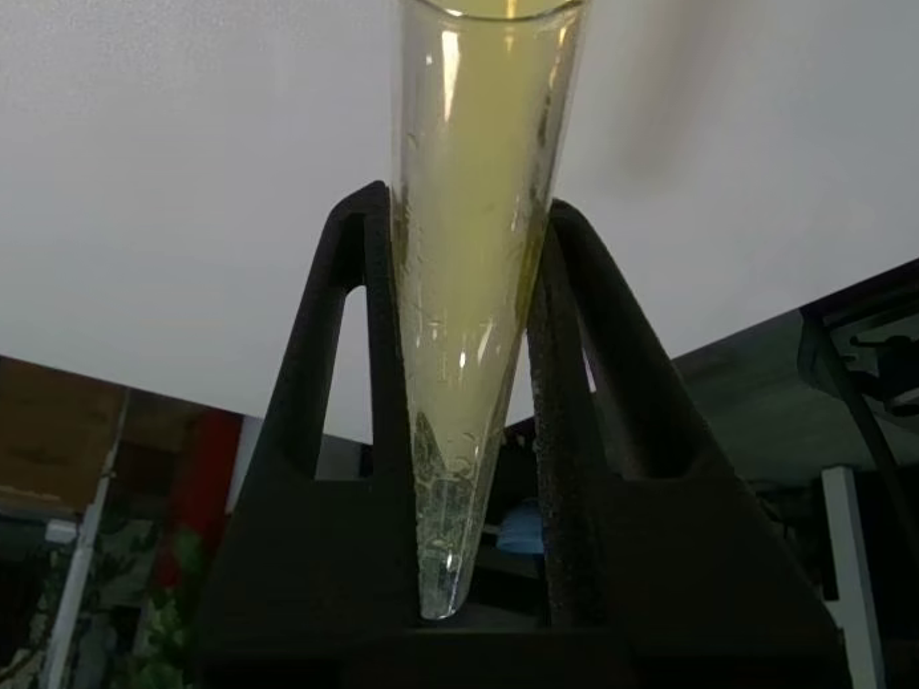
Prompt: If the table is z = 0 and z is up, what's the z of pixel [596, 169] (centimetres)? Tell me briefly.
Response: It's 0.0 centimeters up.

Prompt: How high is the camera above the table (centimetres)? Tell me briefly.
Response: The camera is at 13.8 centimeters.

